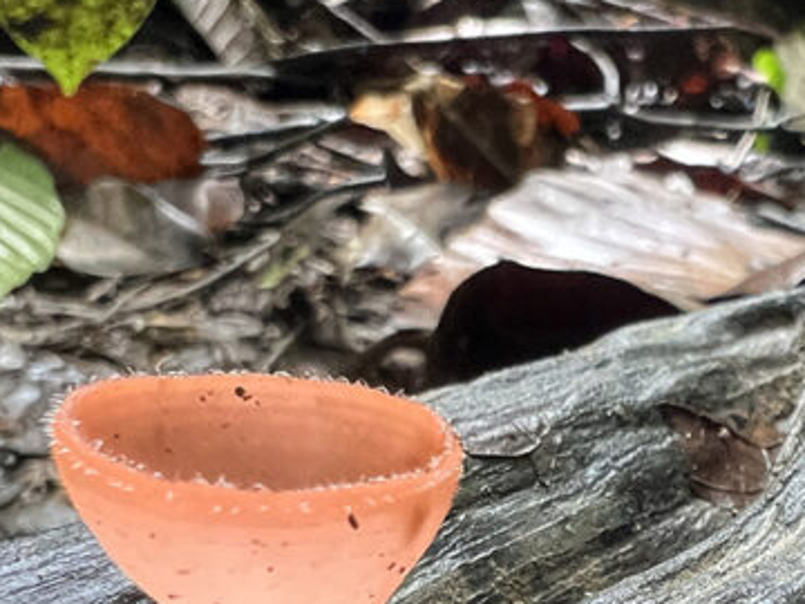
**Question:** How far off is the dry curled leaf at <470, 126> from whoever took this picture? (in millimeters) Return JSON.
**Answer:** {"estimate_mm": 378}

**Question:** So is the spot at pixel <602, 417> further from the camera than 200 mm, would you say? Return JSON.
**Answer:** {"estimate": true}

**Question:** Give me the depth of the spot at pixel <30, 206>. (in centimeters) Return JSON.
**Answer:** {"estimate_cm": 28.5}

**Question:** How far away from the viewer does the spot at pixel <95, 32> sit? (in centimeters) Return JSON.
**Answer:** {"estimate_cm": 27.2}

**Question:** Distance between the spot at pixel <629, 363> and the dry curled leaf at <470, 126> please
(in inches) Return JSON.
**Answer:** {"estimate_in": 5.4}

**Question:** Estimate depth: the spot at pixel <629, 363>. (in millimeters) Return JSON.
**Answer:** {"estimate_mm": 255}

